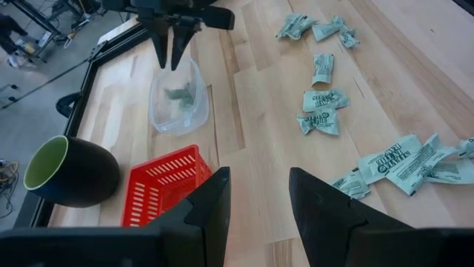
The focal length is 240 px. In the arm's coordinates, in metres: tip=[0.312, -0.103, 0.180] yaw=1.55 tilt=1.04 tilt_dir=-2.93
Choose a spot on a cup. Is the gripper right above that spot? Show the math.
Cup: pixel (71, 173)
Going straight down, the gripper lands at: (312, 252)
Gap right in the picture ≈ -0.299 m
Gap up in the picture ≈ 0.107 m
Picture right, in the arm's axes = (cos(yaw), sin(yaw)) = (cos(1.55), sin(1.55)) = (0.021, 1.000)
Picture up, in the arm's axes = (-sin(yaw), cos(yaw)) = (-1.000, 0.021)
Move = gap right × picture right + gap up × picture up = -0.299 × (0.021, 1.000) + 0.107 × (-1.000, 0.021) = (-0.113, -0.297) m
New position = tip + move = (0.312, -0.103) + (-0.113, -0.297) = (0.199, -0.400) m
Distance to move = √((-0.113)² + (-0.297)²) = 0.318 m
Lined up (within 0.02 m)? 0.318 ≥ 0.02, so no
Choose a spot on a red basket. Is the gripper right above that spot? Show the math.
Red basket: pixel (164, 180)
Going straight down, the gripper lands at: (312, 252)
Gap right in the picture ≈ -0.189 m
Gap up in the picture ≈ 0.106 m
Picture right, in the arm's axes = (cos(yaw), sin(yaw)) = (cos(1.55), sin(1.55)) = (0.021, 1.000)
Picture up, in the arm's axes = (-sin(yaw), cos(yaw)) = (-1.000, 0.021)
Move = gap right × picture right + gap up × picture up = -0.189 × (0.021, 1.000) + 0.106 × (-1.000, 0.021) = (-0.110, -0.187) m
New position = tip + move = (0.312, -0.103) + (-0.110, -0.187) = (0.202, -0.290) m
Distance to move = √((-0.110)² + (-0.187)²) = 0.217 m
Lined up (within 0.02 m)? 0.217 ≥ 0.02, so no
